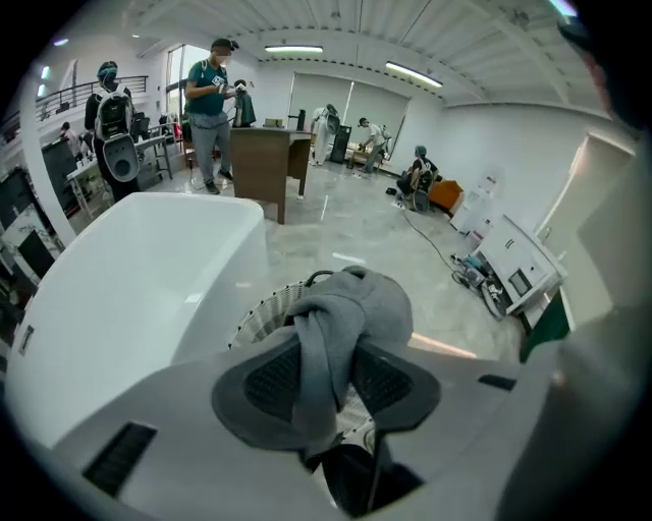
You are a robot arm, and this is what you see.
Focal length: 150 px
In terms of distance from the camera, does pixel (x=322, y=240) exceed pixel (x=464, y=255)? (yes/no) no
What's the depth of pixel (x=239, y=185) in this frame (m)? Use a full sentence. From where the picture was taken, pixel (x=239, y=185) is about 1.15 meters away.
Work out which of pixel (x=290, y=261) and pixel (x=422, y=154) is closer to the camera. Use a full sentence. Between pixel (x=290, y=261) and pixel (x=422, y=154), the one more in the foreground is pixel (x=290, y=261).
If you stretched a string from pixel (x=239, y=185) straight to pixel (x=432, y=285), how long would it be (m)? Use a full sentence. Going straight from pixel (x=239, y=185) to pixel (x=432, y=285) covers 1.90 meters.
distance camera pixel (x=416, y=261)
[m] Use a full sentence. Along the camera's viewing axis, pixel (x=416, y=261) is 1.40 meters out.
How far from the camera would you say pixel (x=432, y=285) is (m)? Use a full sentence. The estimated depth of pixel (x=432, y=285) from the camera is 1.20 meters.
How far does pixel (x=416, y=261) sit from pixel (x=464, y=255) (m)? Use a full sentence. The distance from pixel (x=464, y=255) to pixel (x=416, y=261) is 1.10 meters.
